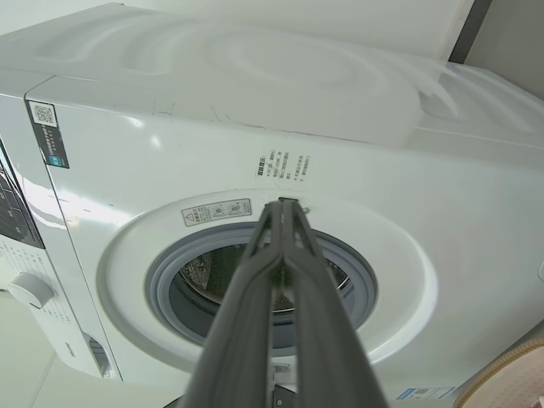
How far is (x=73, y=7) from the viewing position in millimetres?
700

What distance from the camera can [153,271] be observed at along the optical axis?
42.3 centimetres

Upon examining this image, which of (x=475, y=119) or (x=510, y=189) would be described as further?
(x=475, y=119)

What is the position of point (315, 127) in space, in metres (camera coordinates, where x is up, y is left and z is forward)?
(0.073, -0.042, 0.287)

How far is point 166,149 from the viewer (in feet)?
0.927

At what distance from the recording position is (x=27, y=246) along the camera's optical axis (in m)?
0.383

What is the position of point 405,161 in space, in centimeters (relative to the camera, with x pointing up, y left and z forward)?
(4.0, -12.6, 28.7)

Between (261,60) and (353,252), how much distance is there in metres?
0.310

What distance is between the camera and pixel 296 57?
1.652ft

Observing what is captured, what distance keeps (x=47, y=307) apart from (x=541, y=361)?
2.327 feet

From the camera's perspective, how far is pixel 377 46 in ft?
2.517

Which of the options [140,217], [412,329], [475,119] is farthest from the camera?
[412,329]

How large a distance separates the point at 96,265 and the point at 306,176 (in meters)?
0.290

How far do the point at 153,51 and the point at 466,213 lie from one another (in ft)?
1.419

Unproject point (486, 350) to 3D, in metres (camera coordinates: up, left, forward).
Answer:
(-0.262, -0.384, 0.537)

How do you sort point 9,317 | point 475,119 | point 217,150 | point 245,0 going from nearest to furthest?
point 217,150 < point 475,119 < point 245,0 < point 9,317

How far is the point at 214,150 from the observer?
0.282 metres

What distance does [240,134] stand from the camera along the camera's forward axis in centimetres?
27.1

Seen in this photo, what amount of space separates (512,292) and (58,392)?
1.307 metres

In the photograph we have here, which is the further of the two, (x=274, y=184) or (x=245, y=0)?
(x=245, y=0)

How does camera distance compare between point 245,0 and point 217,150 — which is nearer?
point 217,150

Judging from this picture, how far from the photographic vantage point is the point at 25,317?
1.199 meters

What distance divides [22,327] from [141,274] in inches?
44.91
